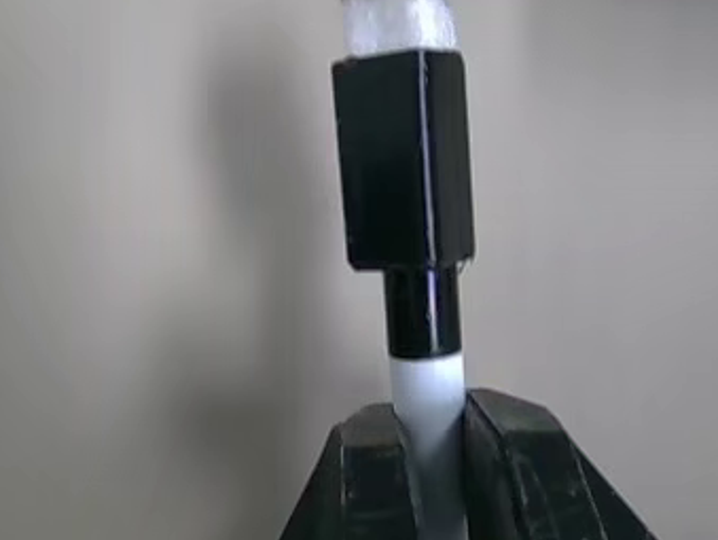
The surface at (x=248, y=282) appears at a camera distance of 12.9 centimetres.
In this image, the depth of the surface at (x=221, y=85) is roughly 13.2 centimetres.
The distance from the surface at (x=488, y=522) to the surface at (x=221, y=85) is 8.3 centimetres.
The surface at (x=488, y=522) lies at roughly 7.7 centimetres from the camera.
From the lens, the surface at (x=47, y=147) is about 13.2 centimetres away.
